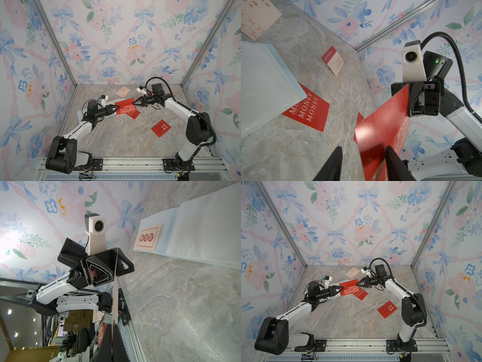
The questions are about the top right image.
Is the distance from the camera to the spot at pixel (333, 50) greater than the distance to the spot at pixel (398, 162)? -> Yep.
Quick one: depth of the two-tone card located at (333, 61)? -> Approx. 46.4 centimetres.
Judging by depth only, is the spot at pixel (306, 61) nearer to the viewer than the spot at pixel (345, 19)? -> Yep.
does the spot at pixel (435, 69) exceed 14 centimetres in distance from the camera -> Yep.
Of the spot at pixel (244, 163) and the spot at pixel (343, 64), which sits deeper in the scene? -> The spot at pixel (343, 64).
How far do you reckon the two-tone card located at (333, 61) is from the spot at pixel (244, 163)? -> Approx. 38.6 centimetres.
